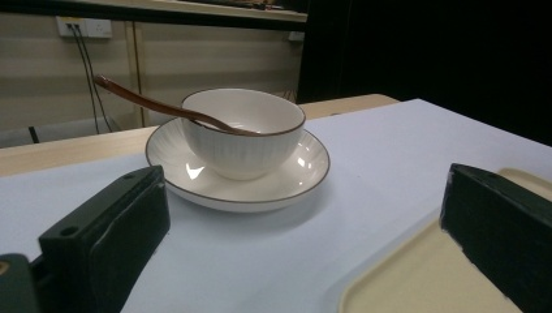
The distance separating pixel column 68, row 71 and the bowl at column 246, row 155 is roughly 1233 millimeters.
The distance separating pixel column 468, row 153 and pixel column 357, row 197 is roughly 260 millimeters.
The distance separating pixel column 421, row 178 and pixel column 102, row 85 is roughly 341 millimeters.
The distance separating pixel column 238, row 221 and pixel column 99, row 59 is roughly 1248 millimeters.
In camera coordinates, pixel column 468, row 153 has a depth of 433 millimeters.
